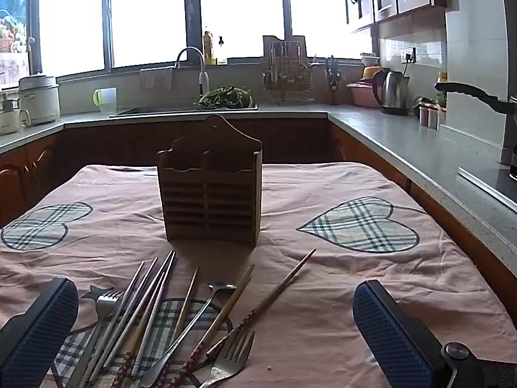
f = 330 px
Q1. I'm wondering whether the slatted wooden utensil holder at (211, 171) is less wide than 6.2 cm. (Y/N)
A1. N

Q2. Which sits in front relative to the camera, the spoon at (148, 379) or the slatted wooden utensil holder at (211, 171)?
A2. The spoon

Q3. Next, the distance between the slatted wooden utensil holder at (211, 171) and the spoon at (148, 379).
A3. 29.1 cm

